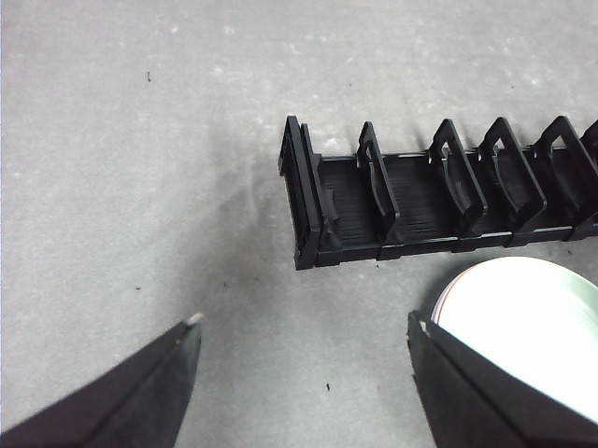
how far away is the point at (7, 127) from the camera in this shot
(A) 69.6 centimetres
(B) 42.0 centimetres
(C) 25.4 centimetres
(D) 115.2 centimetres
B
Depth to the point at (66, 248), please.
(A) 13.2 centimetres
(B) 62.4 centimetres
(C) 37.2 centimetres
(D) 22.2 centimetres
C
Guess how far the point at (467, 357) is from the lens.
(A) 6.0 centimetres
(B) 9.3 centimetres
B
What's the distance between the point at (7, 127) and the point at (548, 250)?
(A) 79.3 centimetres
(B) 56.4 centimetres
B
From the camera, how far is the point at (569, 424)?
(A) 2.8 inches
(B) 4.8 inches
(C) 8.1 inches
A
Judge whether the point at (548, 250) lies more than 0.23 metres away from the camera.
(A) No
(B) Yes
B
